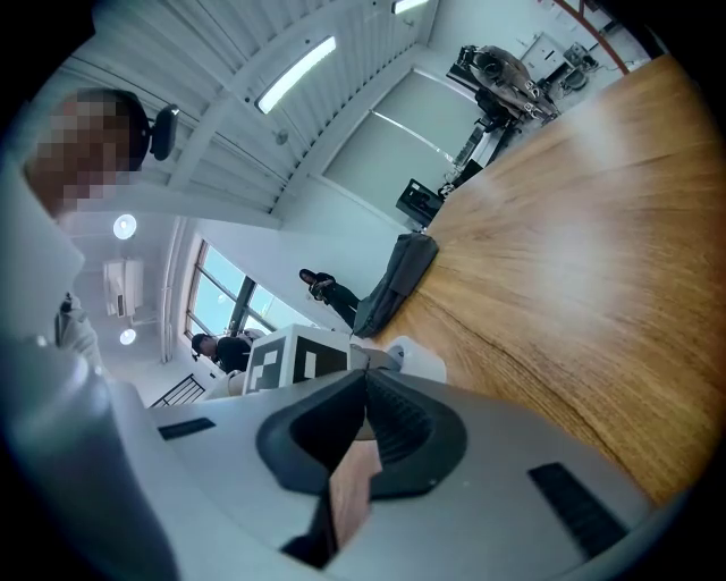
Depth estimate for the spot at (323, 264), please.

about 3.13 meters

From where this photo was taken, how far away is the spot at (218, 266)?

about 3.71 meters

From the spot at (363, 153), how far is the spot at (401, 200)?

about 1.43 meters

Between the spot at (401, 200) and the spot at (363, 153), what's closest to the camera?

the spot at (401, 200)

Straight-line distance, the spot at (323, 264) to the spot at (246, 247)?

about 1.78 meters

